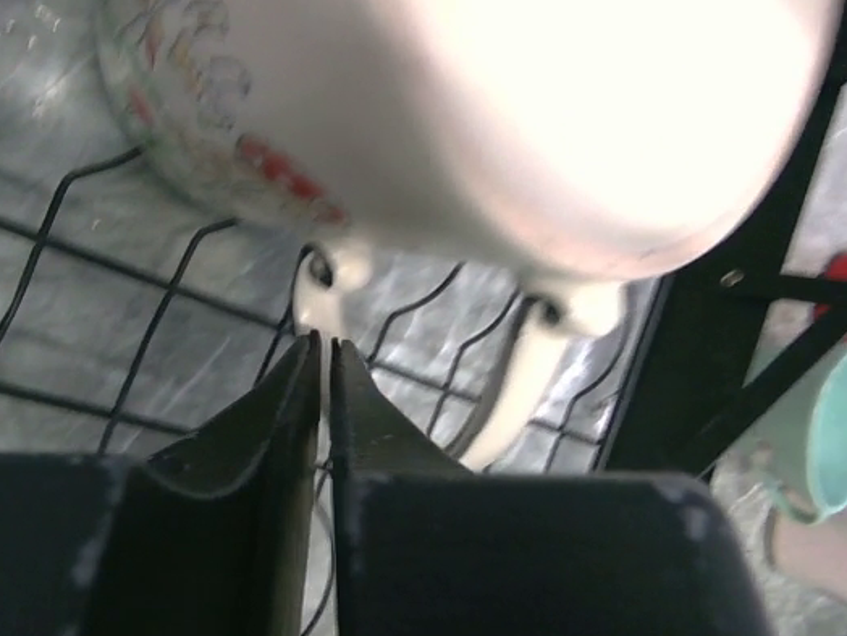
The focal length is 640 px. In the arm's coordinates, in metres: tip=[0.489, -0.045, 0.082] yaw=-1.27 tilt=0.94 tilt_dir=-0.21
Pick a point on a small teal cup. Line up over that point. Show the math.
Small teal cup: at (838, 426)
Where the gripper would land: (324, 351)
Gap right in the picture ~ 0.362 m
Gap up in the picture ~ -0.090 m
Picture right, in the arm's axes = (cos(yaw), sin(yaw)) = (cos(-1.27), sin(-1.27)) = (0.296, -0.955)
Picture up, in the arm's axes = (-sin(yaw), cos(yaw)) = (0.955, 0.296)
Move = gap right * picture right + gap up * picture up = 0.362 * (0.296, -0.955) + (-0.090) * (0.955, 0.296) = (0.021, -0.372) m
New position = tip + move = (0.489, -0.045) + (0.021, -0.372) = (0.510, -0.417) m
Length of the move = sqrt(0.021**2 + (-0.372)**2) = 0.373 m
Already lined up (within 0.02 m)? 0.373 >= 0.02, so no
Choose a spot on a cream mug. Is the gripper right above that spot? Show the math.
Cream mug: at (547, 62)
Where the gripper would land: (324, 351)
Gap right in the picture ~ -0.016 m (measured in the arm's xy plane; from this camera angle, the point appears right of the landing spot)
Gap up in the picture ~ 0.049 m
Picture right, in the arm's axes = (cos(yaw), sin(yaw)) = (cos(-1.27), sin(-1.27)) = (0.296, -0.955)
Picture up, in the arm's axes = (-sin(yaw), cos(yaw)) = (0.955, 0.296)
Move = gap right * picture right + gap up * picture up = -0.016 * (0.296, -0.955) + 0.049 * (0.955, 0.296) = (0.042, 0.030) m
New position = tip + move = (0.489, -0.045) + (0.042, 0.030) = (0.531, -0.015) m
Length of the move = sqrt(0.042**2 + 0.030**2) = 0.052 m
Lined up (within 0.02 m)? 0.052 >= 0.02, so no
